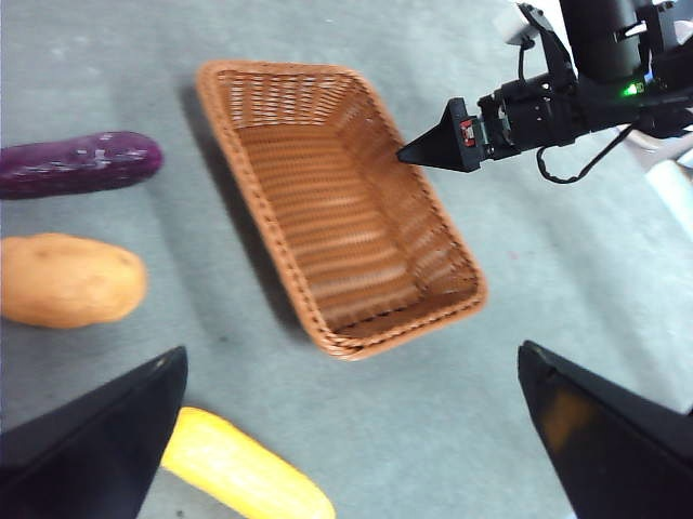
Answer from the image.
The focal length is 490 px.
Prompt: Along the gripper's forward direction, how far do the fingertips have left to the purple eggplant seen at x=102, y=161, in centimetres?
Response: 26.7 centimetres.

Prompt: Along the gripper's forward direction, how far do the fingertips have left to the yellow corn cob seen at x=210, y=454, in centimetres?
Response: 12.7 centimetres.

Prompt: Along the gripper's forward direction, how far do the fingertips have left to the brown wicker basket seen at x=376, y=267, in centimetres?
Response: 34.2 centimetres.

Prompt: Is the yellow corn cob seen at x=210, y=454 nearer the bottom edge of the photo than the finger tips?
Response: Yes.

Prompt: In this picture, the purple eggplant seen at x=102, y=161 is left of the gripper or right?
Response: Left.

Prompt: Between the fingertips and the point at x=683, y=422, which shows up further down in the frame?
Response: The point at x=683, y=422.

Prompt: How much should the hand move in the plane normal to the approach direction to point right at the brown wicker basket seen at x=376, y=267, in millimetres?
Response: Right by 22 millimetres, down by 107 millimetres.

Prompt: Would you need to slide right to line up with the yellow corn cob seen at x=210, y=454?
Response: No.

